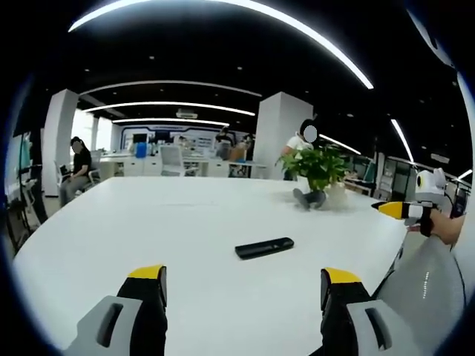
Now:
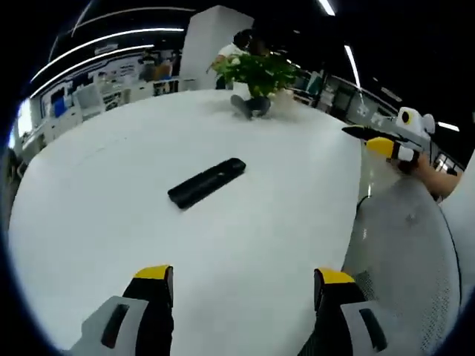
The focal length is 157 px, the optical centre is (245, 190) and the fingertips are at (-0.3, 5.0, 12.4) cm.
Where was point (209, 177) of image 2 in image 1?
[267, 245]
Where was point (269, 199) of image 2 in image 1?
[306, 267]
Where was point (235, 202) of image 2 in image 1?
[281, 264]
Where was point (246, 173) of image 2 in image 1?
[294, 248]
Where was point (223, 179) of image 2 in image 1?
[277, 249]
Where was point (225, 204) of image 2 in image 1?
[273, 264]
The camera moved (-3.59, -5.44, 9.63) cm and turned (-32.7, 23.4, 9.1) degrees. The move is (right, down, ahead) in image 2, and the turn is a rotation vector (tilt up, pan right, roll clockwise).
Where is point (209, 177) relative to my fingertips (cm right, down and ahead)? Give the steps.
Match in image 1: (267, 245)
Lens distortion: too large to triangulate
Depth ≈ 25.3 cm
Right of the camera ≈ -5.9 cm
Down from the camera ≈ -2.3 cm
From the fingertips = (right, down, depth) - fingertips = (-5.9, -2.3, 25.3) - (-0.3, 5.0, 12.4) = (-5.6, -7.3, 12.9) cm
Between the fingers? no
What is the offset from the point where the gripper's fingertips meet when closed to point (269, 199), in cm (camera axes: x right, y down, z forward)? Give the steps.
Match in image 1: (306, 267)
Lens distortion: too large to triangulate
Depth ≈ 25.5 cm
Right of the camera = (x - centre x) × depth / focal length = (269 - 245) × 25.5 / 157 = 3.9 cm
Down from the camera = (y - centre y) × depth / focal length = (199 - 190) × 25.5 / 157 = 1.5 cm
From the fingertips = (right, down, depth) - fingertips = (3.9, 1.5, 25.5) - (-0.3, 5.0, 12.4) = (4.2, -3.5, 13.1) cm
Between the fingers? no
